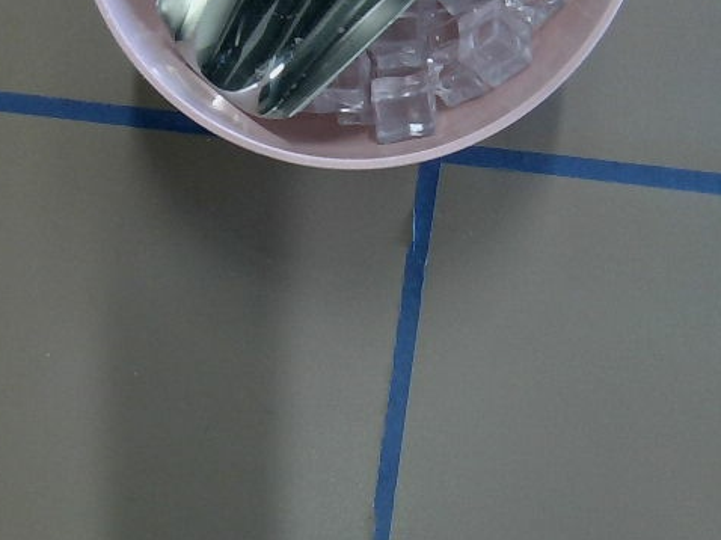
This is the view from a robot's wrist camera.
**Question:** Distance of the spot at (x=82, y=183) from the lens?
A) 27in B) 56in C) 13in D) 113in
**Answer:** C

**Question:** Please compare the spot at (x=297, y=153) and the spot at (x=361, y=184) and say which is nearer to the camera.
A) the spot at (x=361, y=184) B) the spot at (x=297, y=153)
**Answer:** B

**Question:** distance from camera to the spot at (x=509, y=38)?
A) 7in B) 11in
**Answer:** B

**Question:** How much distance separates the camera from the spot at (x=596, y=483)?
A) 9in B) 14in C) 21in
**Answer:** B

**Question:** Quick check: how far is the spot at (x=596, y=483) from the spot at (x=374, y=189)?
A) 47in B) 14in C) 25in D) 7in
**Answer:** D

